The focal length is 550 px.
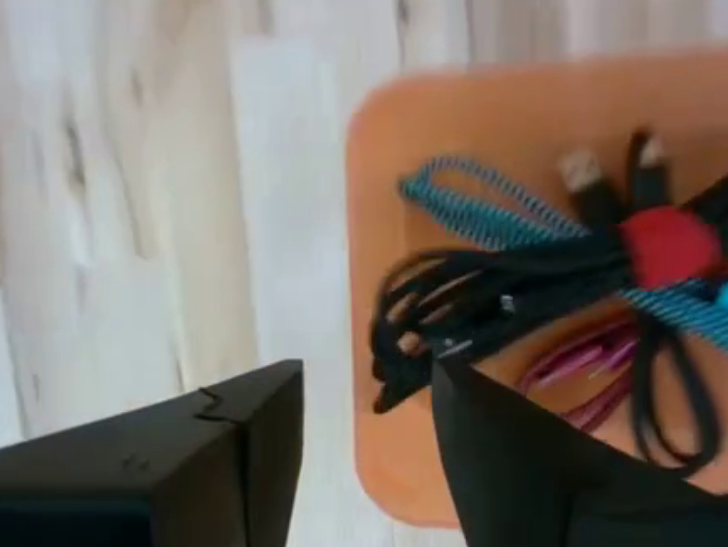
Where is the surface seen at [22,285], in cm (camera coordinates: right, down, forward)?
(-16.8, 0.6, 25.3)

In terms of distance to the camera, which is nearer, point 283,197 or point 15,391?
point 283,197

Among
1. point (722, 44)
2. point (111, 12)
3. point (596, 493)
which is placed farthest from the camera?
point (111, 12)

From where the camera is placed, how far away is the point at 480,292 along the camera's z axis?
0.551 ft

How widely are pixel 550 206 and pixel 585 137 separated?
2.7 cm

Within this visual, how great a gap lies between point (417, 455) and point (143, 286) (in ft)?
0.465

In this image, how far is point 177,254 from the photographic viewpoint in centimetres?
23.8

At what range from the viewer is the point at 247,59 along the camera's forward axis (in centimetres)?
22.7

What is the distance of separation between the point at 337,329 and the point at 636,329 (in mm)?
110

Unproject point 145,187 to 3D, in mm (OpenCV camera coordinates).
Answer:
(-98, -39, 238)

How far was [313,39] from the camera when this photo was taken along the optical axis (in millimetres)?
222

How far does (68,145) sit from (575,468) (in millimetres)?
255

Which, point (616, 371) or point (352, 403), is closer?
point (616, 371)

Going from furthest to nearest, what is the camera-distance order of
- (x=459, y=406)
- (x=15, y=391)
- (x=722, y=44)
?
(x=15, y=391)
(x=722, y=44)
(x=459, y=406)

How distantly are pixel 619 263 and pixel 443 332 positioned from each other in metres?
0.054

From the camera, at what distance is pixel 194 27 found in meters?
0.230

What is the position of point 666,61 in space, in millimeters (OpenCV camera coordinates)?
(105, -74, 201)

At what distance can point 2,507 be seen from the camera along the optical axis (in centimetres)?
3.3

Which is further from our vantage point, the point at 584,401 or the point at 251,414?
the point at 584,401

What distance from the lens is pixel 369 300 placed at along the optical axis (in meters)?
0.224

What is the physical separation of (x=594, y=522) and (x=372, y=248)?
0.565 ft

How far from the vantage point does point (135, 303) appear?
0.243 metres

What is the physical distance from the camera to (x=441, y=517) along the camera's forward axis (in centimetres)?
22.5
